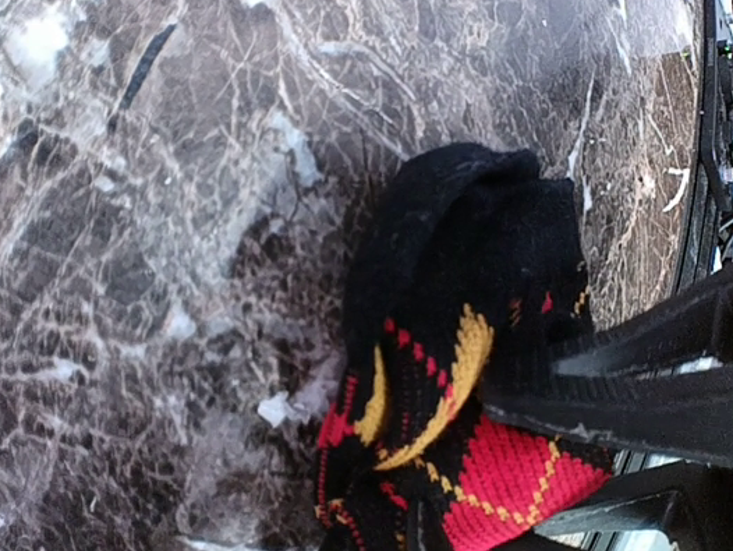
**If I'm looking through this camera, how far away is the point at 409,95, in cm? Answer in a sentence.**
The z-distance from the camera to the point at 409,95 is 10.1 cm.

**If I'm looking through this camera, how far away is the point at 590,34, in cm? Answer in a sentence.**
The z-distance from the camera to the point at 590,34 is 15.0 cm.

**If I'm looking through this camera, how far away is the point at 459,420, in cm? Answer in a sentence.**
The z-distance from the camera to the point at 459,420 is 9.3 cm.

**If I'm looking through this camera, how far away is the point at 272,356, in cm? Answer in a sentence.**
The z-distance from the camera to the point at 272,356 is 8.6 cm.

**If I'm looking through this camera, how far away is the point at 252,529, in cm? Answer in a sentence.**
The z-distance from the camera to the point at 252,529 is 8.5 cm.

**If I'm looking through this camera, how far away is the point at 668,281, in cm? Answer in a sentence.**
The z-distance from the camera to the point at 668,281 is 20.9 cm.

